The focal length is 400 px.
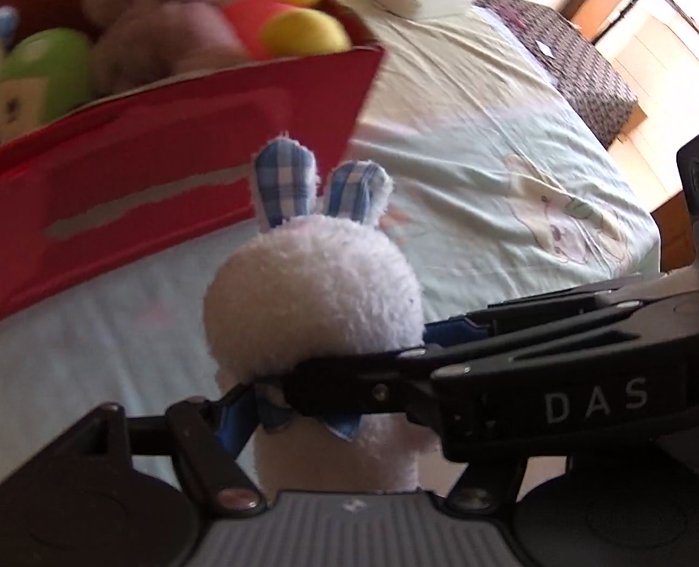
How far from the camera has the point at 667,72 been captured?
5.449 ft

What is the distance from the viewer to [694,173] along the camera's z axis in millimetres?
123

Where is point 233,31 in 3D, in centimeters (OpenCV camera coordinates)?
(-6.0, -12.9, 17.0)

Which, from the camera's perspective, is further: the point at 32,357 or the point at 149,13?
the point at 32,357

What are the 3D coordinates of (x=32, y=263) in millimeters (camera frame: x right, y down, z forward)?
(-173, -11, 168)

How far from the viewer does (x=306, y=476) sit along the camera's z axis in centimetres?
12.7

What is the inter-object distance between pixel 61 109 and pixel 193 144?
0.290 ft

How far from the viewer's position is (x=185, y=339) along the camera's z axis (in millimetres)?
223

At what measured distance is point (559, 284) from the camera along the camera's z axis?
322 mm

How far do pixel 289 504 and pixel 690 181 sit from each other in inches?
7.62

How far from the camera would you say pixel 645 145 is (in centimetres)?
199.3

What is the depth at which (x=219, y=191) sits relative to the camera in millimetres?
219

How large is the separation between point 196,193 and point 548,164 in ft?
1.20

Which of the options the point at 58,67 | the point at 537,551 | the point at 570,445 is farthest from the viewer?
the point at 58,67

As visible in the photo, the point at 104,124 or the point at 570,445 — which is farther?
the point at 104,124

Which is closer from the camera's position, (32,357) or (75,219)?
(75,219)

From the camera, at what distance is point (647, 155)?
199.5 cm

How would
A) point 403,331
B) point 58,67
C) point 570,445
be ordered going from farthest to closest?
point 58,67
point 403,331
point 570,445

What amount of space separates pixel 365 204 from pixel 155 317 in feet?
0.47

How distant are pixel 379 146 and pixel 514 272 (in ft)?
0.51

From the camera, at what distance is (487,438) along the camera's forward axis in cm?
7.2

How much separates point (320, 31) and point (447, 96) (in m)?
0.27

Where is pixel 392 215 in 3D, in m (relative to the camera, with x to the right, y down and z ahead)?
(0.032, -0.052, 0.302)
